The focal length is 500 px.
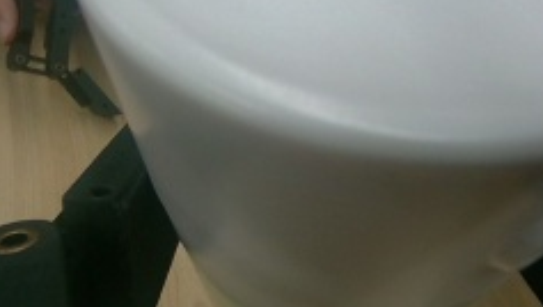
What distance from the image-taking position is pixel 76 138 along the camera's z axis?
12.94 inches

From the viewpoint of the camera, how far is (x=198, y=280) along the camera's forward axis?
278 mm

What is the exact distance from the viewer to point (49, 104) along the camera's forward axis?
1.129 ft

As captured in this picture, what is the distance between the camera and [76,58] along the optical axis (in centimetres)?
36.9

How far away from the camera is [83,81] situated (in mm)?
312

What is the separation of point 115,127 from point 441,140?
316 mm

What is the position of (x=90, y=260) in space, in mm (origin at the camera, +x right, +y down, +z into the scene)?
(-26, 15, 74)

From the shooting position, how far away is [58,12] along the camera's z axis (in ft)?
0.992

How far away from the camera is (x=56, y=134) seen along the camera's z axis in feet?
1.086

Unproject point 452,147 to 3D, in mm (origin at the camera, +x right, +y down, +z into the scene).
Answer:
(14, 0, 38)

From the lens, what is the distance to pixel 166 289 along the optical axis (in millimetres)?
276

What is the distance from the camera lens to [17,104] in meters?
0.344

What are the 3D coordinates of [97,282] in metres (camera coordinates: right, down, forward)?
(-0.025, 0.019, 0.075)
